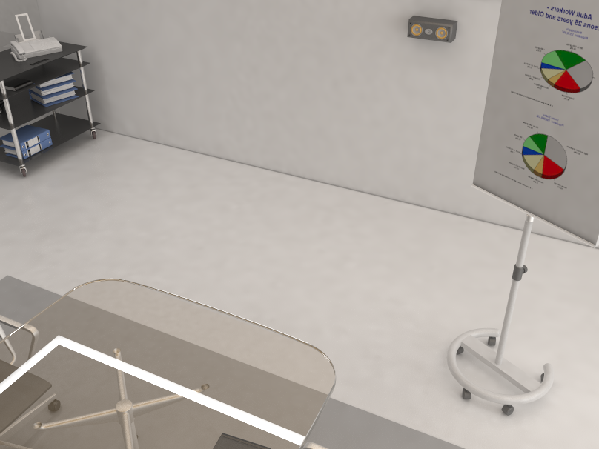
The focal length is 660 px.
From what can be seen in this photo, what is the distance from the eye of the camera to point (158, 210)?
5.01 meters

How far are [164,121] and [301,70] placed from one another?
1.54 metres

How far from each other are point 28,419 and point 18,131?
3815 millimetres

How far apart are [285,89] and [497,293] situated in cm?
223

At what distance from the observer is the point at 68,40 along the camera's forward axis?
5934mm

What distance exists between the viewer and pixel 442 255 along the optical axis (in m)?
4.52

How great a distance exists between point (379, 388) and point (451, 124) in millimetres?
2065

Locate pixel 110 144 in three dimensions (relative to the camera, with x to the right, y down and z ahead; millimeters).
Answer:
(-1730, -731, 6006)

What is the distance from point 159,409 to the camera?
241 centimetres

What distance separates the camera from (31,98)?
18.7 ft

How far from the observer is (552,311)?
4011 millimetres

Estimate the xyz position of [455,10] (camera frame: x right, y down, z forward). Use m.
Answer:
(1.01, -1.38, 4.25)

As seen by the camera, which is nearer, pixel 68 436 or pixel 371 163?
pixel 68 436

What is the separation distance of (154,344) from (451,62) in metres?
2.85

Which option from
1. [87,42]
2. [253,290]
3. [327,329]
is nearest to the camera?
[327,329]

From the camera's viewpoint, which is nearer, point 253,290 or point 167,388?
point 167,388

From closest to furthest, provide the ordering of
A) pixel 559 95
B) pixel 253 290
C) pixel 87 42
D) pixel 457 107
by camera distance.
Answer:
pixel 559 95 < pixel 253 290 < pixel 457 107 < pixel 87 42

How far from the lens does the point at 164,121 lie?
5.87 meters

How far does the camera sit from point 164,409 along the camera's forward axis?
2.41 m

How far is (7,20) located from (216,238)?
284cm

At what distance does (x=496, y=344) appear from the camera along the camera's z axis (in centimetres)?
377

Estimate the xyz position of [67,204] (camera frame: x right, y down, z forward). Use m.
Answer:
(-1.80, -0.15, 5.09)
